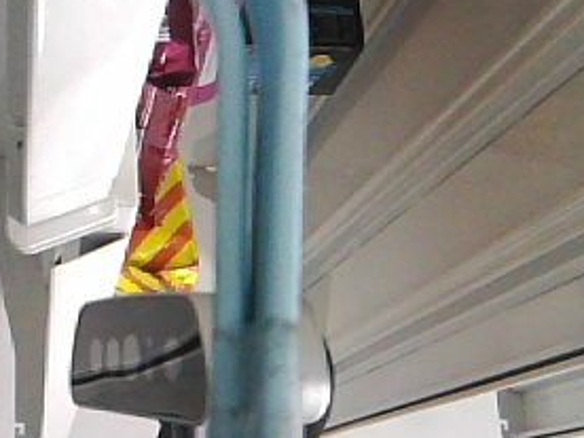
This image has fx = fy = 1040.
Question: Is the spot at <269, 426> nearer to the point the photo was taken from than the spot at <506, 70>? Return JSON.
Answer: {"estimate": true}

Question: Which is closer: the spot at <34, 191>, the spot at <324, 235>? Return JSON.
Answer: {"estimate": "spot at <34, 191>"}

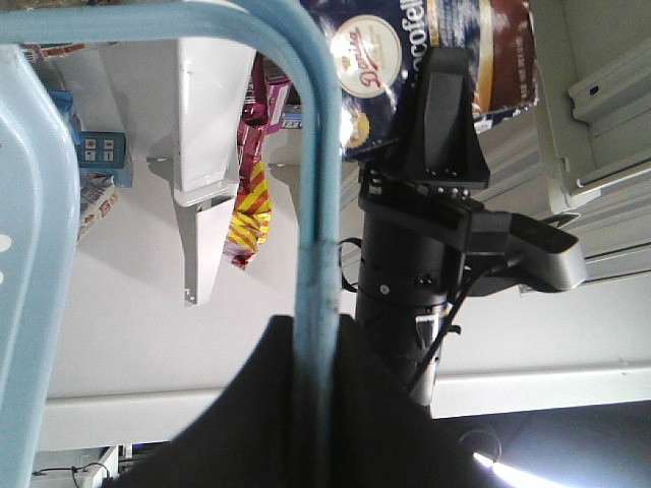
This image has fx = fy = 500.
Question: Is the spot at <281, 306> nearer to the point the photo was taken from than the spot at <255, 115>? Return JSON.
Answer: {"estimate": false}

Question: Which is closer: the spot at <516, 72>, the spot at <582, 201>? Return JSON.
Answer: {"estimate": "spot at <516, 72>"}

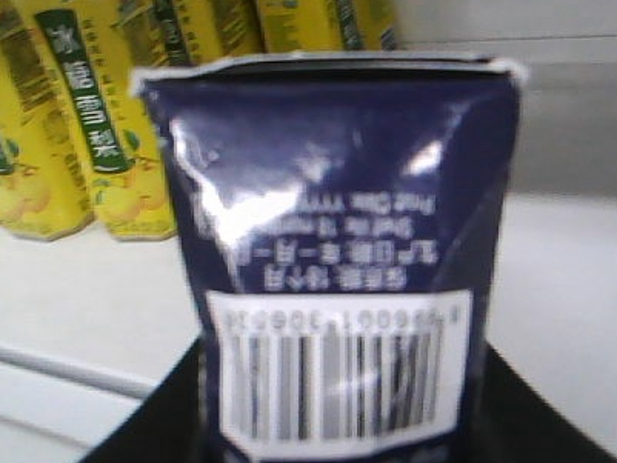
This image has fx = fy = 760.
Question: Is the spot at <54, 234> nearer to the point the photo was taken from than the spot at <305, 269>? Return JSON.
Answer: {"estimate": false}

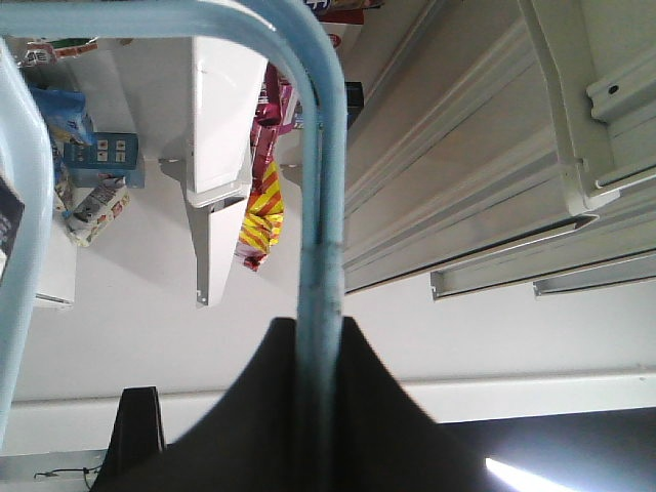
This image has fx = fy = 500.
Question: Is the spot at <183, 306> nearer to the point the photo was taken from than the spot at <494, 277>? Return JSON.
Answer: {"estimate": false}

